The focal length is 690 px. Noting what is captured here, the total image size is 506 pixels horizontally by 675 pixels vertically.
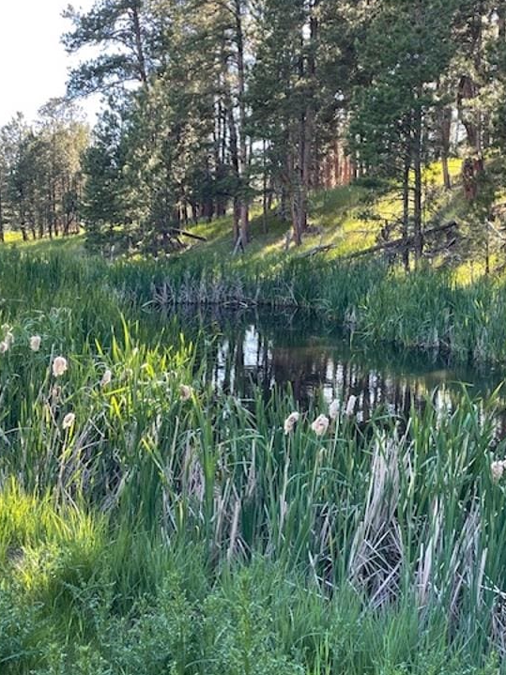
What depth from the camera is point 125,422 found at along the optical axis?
12.4 feet

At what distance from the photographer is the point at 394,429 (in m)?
3.29

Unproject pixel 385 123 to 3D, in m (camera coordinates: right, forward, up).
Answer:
(2.80, 14.55, 4.53)

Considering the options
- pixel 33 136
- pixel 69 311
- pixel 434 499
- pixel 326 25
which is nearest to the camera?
pixel 434 499

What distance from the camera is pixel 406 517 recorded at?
307cm

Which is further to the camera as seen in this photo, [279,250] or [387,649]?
[279,250]

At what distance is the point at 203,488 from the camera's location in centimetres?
334

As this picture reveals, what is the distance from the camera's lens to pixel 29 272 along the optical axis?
371 inches

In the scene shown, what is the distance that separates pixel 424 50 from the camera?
45.5 feet

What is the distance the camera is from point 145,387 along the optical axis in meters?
4.10

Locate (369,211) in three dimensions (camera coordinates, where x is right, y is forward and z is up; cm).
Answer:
(270, 1601, 292)

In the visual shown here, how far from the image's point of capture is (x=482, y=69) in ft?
48.9

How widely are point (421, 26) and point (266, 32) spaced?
5960 mm

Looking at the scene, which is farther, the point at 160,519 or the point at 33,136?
the point at 33,136

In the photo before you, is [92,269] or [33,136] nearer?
[92,269]

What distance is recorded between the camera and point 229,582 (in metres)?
2.51

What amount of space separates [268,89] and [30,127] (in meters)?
27.8

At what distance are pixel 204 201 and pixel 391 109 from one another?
13.1 metres

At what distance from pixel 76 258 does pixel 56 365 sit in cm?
1144

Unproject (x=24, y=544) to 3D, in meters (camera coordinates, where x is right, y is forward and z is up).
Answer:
(-0.93, 2.88, -0.85)

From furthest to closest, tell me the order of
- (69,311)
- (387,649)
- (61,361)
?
(69,311) → (61,361) → (387,649)

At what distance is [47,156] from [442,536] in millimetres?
39800

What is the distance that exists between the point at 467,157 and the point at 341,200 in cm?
759
